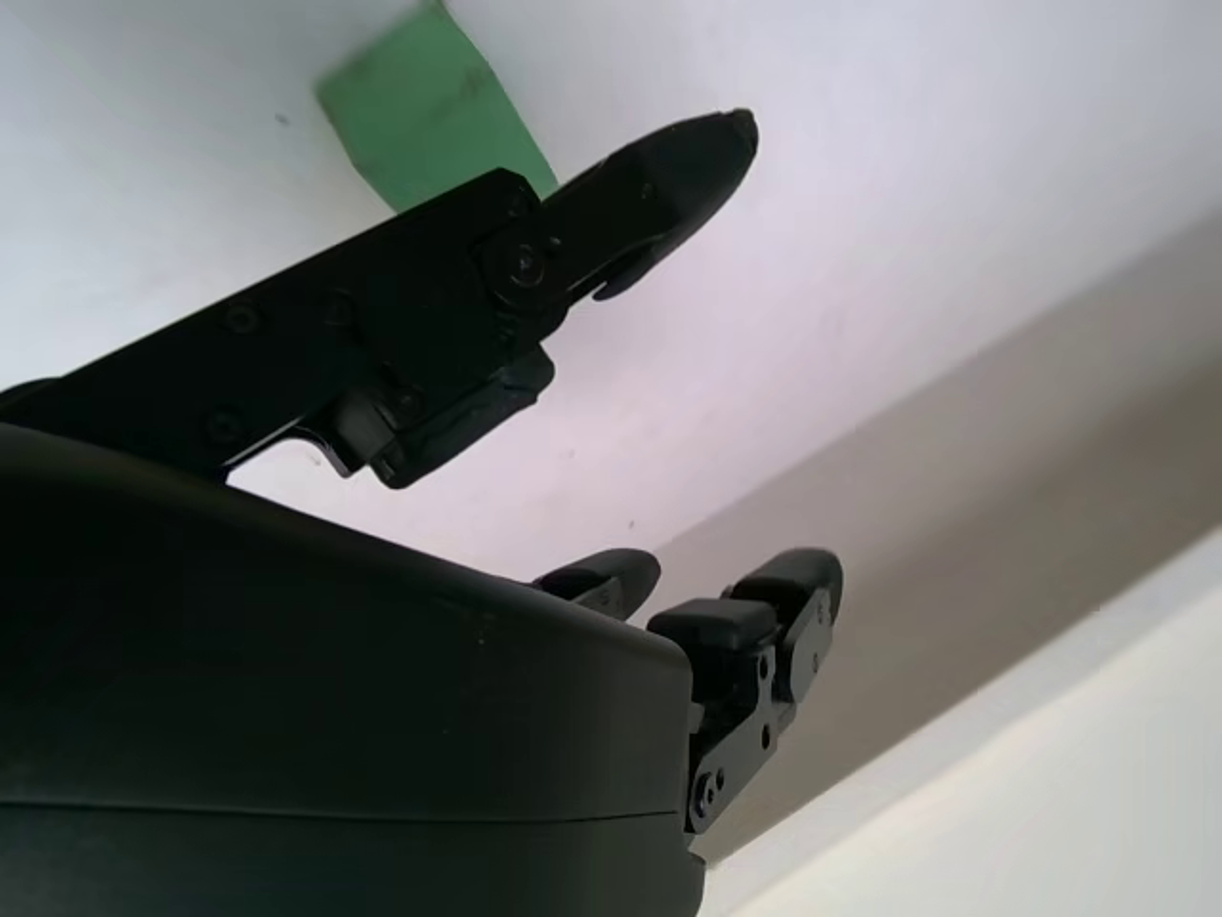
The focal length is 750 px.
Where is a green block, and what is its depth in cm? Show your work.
Location: (417, 106)
Opposite edges: (362, 175), (503, 90)
Size in pixels = √((503 − 362)² + (175 − 90)²) = 165 px
Real size ≈ 4.9 cm
Depth = focal length × real size ÷ size in pixels = 750 × 4.9 ÷ 165 = 22.3 cm
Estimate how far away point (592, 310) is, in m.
0.41
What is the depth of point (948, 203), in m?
0.51
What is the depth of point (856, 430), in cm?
75.2
